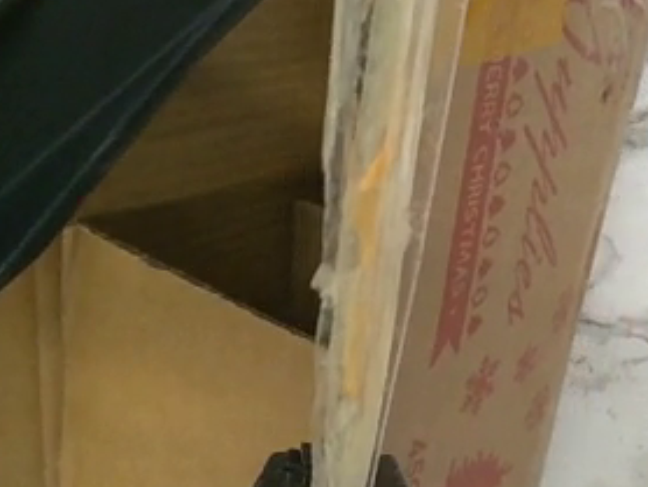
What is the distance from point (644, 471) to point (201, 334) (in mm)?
196

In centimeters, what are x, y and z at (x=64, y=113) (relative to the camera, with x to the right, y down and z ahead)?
(-3.6, -1.8, 13.1)

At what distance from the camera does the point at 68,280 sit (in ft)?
0.945

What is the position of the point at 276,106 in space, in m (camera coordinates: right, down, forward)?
(-0.016, -0.047, 0.327)

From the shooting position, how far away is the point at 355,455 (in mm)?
106

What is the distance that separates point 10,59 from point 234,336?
130 millimetres

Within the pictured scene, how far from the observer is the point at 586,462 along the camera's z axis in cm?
35.7

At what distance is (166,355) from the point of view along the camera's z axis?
0.264 metres

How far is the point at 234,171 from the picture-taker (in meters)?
0.322

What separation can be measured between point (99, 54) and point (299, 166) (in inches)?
8.35

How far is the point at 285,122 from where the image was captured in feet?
1.089

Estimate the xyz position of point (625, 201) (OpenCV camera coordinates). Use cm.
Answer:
(11.9, -1.6, 35.6)

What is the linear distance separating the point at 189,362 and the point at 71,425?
6.5 cm

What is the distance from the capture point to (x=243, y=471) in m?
0.249

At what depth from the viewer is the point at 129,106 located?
0.133 m

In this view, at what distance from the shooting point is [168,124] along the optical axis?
29.9 cm
